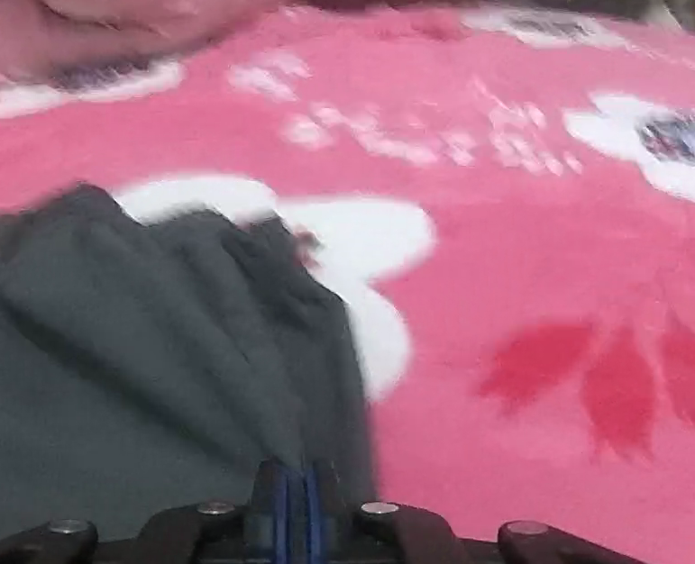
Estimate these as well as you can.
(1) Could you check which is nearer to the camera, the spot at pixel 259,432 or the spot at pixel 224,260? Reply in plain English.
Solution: Pretty sure it's the spot at pixel 259,432.
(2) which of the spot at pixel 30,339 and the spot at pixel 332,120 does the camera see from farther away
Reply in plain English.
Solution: I'd go with the spot at pixel 332,120.
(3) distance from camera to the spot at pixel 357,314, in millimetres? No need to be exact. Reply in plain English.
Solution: 309 millimeters or so.
